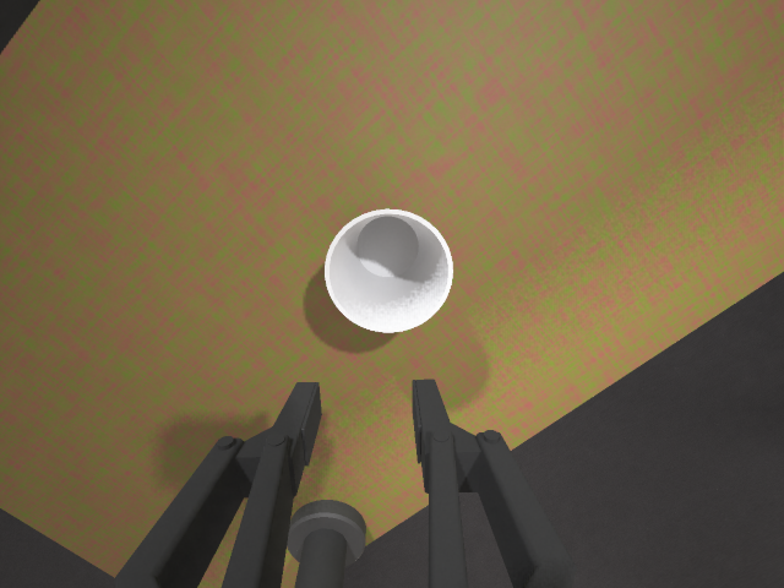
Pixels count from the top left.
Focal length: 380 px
Query: I need to center on point (263, 252). Shift left or right?
Result: left
Query: Shift needed to aim at point (135, 165), excluding any forward motion in cm? No need to be exact. Digits only. Positive means right and down.
Result: -20, -9
Query: gripper pushed 16 cm where it points... still short of the cup at (388, 271)?
Result: yes
Query: With 40 cm more along my pointing direction, would I still be short of point (263, 252)?
Result: no
